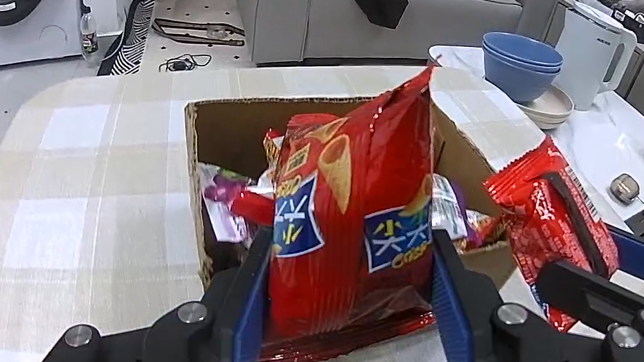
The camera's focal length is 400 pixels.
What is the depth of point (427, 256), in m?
0.104
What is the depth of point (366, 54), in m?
2.189
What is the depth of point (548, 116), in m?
0.954
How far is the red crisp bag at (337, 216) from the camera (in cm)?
10.5
